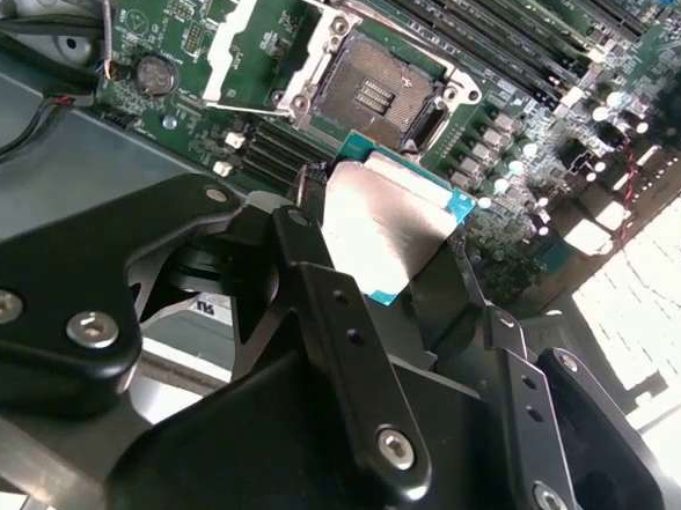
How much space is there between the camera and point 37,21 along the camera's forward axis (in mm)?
258

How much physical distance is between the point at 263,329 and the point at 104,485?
0.047 metres

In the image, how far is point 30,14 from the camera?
26.3 cm

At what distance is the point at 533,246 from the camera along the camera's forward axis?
12.14 inches

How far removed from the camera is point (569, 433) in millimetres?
103

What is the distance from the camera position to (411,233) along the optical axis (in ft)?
0.487

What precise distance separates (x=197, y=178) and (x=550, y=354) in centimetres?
9.6

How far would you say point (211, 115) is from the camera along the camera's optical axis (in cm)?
27.1

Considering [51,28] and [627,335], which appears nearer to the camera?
[627,335]

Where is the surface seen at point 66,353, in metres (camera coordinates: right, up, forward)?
(-0.035, -0.012, 0.058)

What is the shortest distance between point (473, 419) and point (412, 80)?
20.8 cm

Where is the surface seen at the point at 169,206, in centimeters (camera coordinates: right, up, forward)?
(-3.5, 1.0, 9.4)

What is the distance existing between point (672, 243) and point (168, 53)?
291mm

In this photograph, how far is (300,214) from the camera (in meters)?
0.116

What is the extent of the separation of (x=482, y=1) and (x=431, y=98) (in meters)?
0.053

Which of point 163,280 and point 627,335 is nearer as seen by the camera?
point 163,280

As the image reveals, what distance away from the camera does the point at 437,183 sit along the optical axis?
14.5 cm

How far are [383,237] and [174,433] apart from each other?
0.102 meters

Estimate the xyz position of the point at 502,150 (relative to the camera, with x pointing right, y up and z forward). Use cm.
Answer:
(9.7, 6.2, 27.3)

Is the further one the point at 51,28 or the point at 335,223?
the point at 51,28

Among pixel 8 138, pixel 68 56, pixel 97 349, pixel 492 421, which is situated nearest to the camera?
pixel 97 349

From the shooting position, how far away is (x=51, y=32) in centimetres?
26.1

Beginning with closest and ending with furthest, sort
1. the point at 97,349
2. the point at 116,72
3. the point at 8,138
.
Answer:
1. the point at 97,349
2. the point at 8,138
3. the point at 116,72
